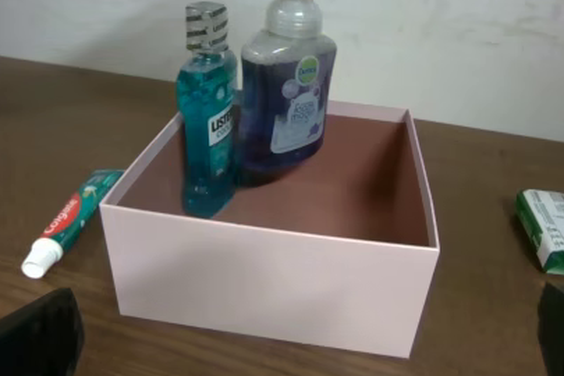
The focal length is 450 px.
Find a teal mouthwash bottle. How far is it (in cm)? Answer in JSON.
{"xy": [208, 73], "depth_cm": 33.4}
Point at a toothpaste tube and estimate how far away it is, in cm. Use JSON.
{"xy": [56, 240], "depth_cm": 33.5}
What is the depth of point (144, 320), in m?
0.298
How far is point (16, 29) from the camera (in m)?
0.707
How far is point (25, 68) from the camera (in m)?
0.684
